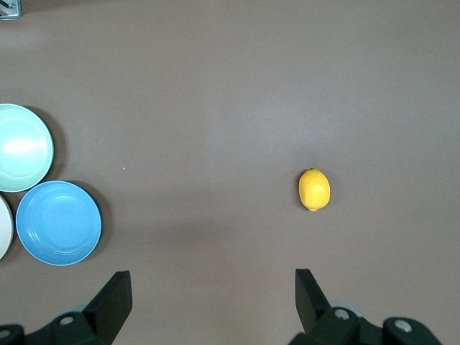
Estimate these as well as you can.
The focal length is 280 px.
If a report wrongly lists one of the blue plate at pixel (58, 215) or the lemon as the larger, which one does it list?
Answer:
the lemon
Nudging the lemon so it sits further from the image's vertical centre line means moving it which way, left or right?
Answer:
right
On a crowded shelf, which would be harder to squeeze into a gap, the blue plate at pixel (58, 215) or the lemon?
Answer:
the blue plate
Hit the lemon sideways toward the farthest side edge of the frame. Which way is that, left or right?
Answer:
left
